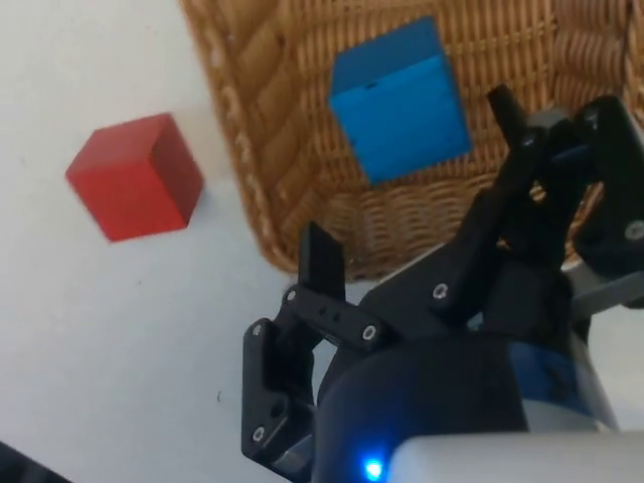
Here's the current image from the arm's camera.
How much distance separates the camera from pixel [296, 252]?
It's about 13.3 inches away.
Compare the depth of pixel [91, 305] and the blue block at [401, 100]. Which is farther?
The farther one is pixel [91, 305].
From this vantage point, how far off is the woven basket at [252, 161]?
Depth: 11.6 inches.
The red block at [135, 178] — depth?
That's 12.5 inches.
how far away is pixel [321, 55] from the camera in this shot
It's about 12.1 inches away.
Tell me how far into the scene pixel [242, 167] sits, measured from the camera.
Approximately 11.7 inches.
How far away from the viewer does pixel [135, 368] sit?
Looks like 19.7 inches.
Which has more distance from the camera: pixel [420, 118] or pixel [177, 163]?
Pixel [177, 163] is further away.
